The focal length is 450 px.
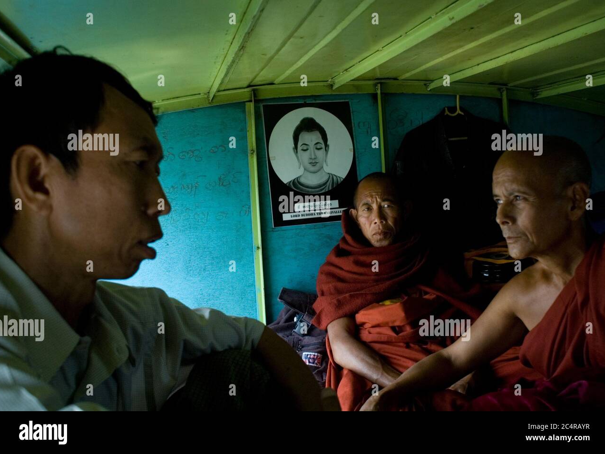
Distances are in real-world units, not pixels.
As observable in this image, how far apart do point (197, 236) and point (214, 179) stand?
48 cm

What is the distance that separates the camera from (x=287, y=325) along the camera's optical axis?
11.4 feet

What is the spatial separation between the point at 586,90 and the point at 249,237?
10.7 ft

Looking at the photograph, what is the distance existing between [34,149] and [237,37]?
5.44 ft

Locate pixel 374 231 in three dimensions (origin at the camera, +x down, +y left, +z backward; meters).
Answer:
(0.03, -0.51, -3.18)

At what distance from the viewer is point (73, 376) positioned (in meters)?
0.92

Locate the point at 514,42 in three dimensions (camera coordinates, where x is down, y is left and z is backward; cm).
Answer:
(-118, -136, -284)

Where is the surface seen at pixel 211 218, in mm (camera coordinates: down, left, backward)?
(-72, 737, -3626)

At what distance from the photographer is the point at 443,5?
223cm

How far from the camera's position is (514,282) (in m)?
1.82

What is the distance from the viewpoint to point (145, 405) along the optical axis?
1.05m

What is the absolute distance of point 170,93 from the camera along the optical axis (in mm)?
3342

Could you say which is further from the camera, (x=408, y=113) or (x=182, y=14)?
(x=408, y=113)

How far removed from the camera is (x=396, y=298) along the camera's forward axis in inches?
112

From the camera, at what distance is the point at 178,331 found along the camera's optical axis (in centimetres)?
116

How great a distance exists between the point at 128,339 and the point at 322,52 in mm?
2350

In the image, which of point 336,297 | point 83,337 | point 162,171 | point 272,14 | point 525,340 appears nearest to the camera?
point 83,337

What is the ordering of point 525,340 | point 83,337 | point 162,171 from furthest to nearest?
point 162,171
point 525,340
point 83,337

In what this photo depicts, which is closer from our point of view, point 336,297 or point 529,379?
point 529,379

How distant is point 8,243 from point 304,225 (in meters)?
2.93

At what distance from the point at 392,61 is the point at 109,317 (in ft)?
9.26

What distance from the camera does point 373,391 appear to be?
2385mm

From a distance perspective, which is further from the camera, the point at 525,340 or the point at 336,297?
the point at 336,297
